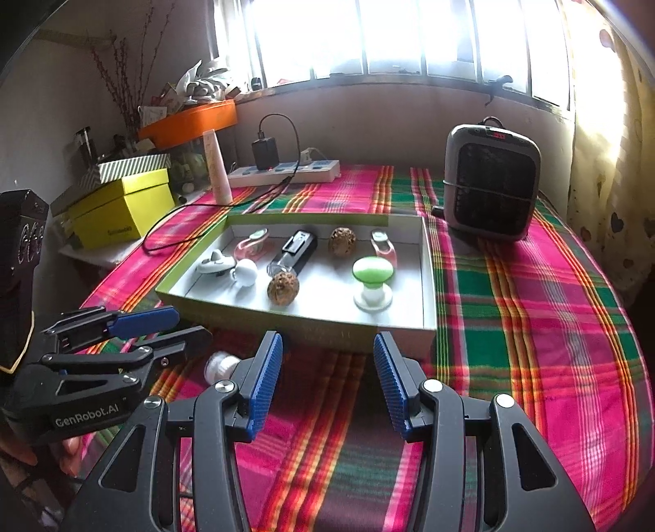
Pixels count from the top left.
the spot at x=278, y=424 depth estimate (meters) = 0.14
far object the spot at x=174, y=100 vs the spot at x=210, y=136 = spot at x=174, y=100
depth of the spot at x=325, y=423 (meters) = 0.14
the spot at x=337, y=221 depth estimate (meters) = 0.27
